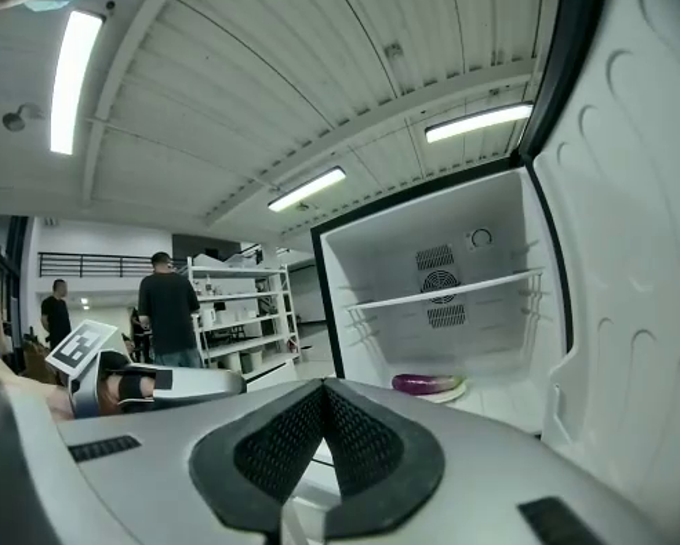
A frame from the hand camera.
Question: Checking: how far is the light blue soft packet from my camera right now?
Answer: I don't see any light blue soft packet in this image.

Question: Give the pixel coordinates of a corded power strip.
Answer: I can't tell, because I don't see any corded power strip.

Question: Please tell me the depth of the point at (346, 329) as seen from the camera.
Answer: around 41.4cm

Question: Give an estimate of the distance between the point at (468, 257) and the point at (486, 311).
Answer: around 12.9cm

